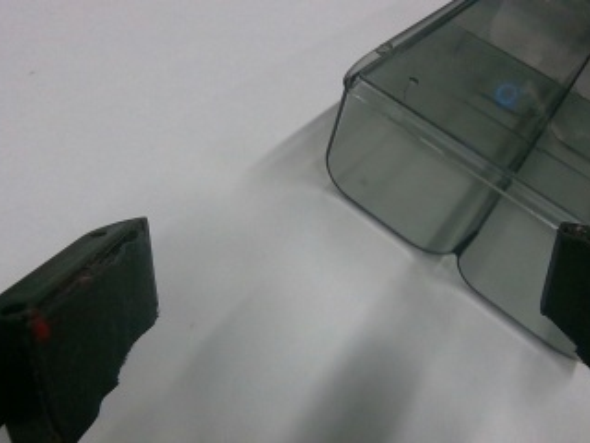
**Any idea how far the point at (126, 381) is from the point at (34, 179) (millimeters)? No need to be exact. Number only.**
81

**How far back from the lens is the point at (271, 21) (millimeters)? No need to be exact. Number only.**
231

**The point at (74, 292) closer than the point at (268, 59)? Return a boolean.**
true

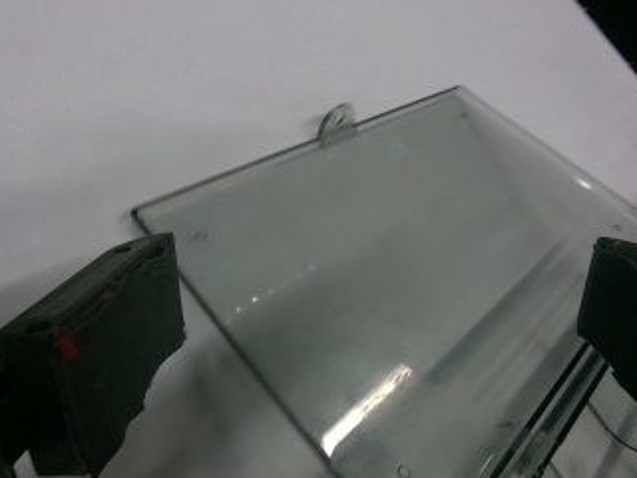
**Any idea how far the point at (355, 299) is from the point at (335, 437) (millimeters)? No need to be exact. Number only.**
48

**How far back from the lens is the point at (295, 325) (millimeters)? No need to be exact. Number only.**
148

**The point at (335, 437) closer than the point at (30, 22)? Return a boolean.**
true

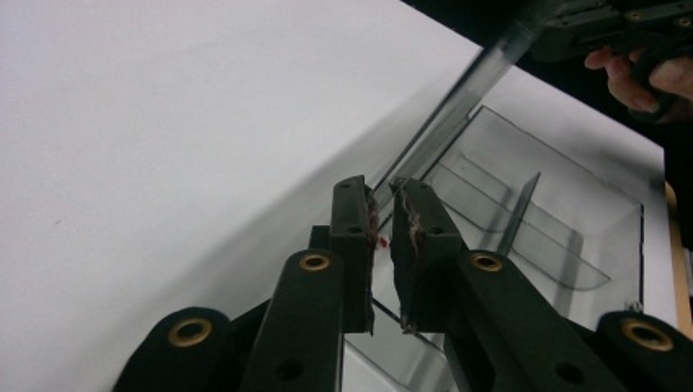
**Any idea how far the point at (295, 183) is from the point at (646, 95) (millimeters)? No need to be exact. Number only.**
260

**How far back from the lens is the point at (358, 317) (millimeters)? No need to be exact. Number only.**
79

**The point at (301, 191) closer than the point at (10, 245)? Return a boolean.**
false

